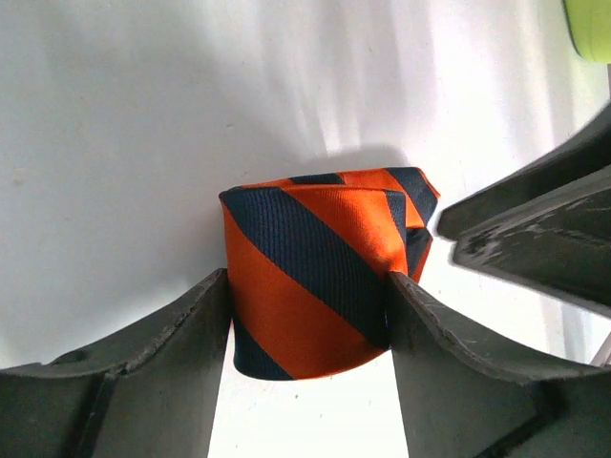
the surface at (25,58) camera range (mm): 121
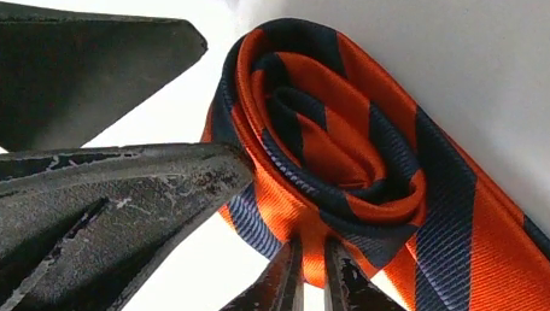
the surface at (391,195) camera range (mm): 135
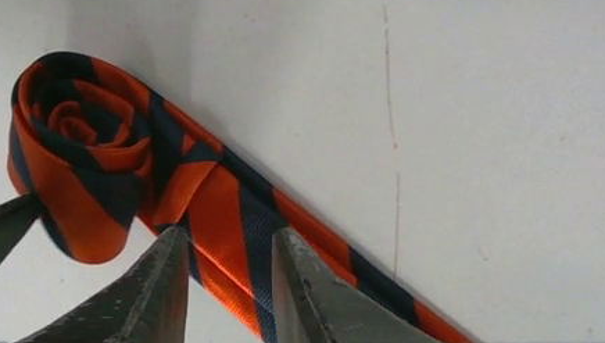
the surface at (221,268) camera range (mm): 234
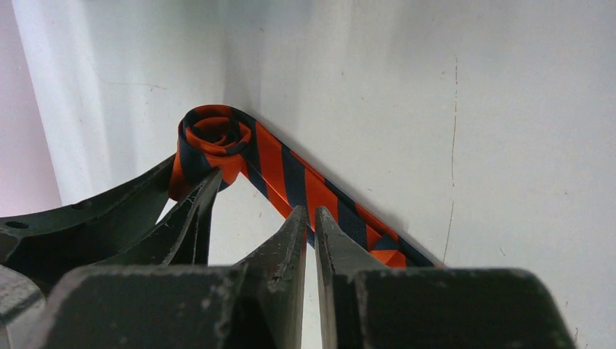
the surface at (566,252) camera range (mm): 149
